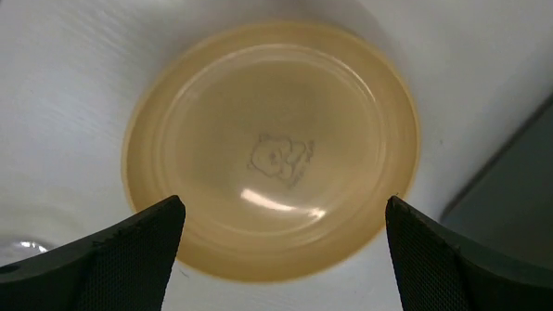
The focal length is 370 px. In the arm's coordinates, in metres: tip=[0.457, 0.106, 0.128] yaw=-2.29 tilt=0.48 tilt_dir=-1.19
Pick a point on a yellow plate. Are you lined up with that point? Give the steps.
Yellow plate: at (279, 128)
Where the gripper would land: (251, 115)
Error right in the picture ≈ 0.019 m
Error up in the picture ≈ -0.011 m
Picture right, in the arm's axes = (cos(yaw), sin(yaw)) = (cos(-2.29), sin(-2.29)) = (-0.659, -0.752)
Picture up, in the arm's axes = (-sin(yaw), cos(yaw)) = (0.752, -0.659)
Move = error right · picture right + error up · picture up = 0.019 · (-0.659, -0.752) + (-0.011) · (0.752, -0.659) = (-0.021, -0.007) m
Goal = tip + move = (0.457, 0.106) + (-0.021, -0.007) = (0.436, 0.099) m
Distance to move = √((-0.021)² + (-0.007)²) = 0.022 m
Lined up (within 0.02 m)? 0.022 ≥ 0.02, so no
